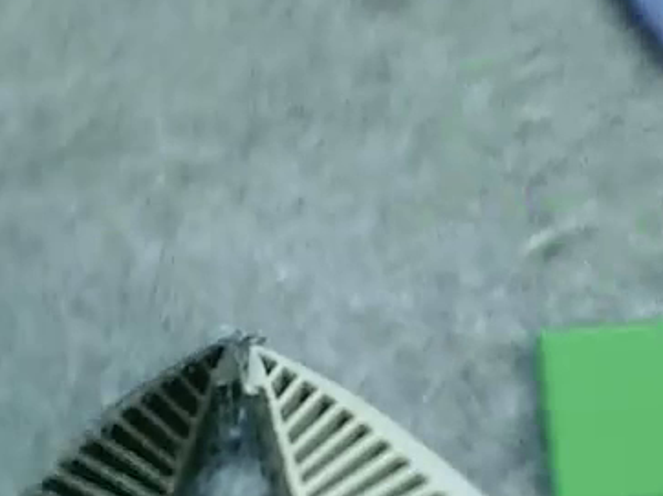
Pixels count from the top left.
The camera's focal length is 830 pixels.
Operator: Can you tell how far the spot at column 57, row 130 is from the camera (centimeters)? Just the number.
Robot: 24.2
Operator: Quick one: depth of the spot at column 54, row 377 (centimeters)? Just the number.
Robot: 21.3
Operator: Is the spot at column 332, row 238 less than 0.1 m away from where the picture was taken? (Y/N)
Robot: N
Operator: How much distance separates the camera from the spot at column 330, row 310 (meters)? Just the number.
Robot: 0.200
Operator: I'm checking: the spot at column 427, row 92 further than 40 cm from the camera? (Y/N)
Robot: N
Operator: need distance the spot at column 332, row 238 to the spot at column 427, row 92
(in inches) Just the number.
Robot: 1.8
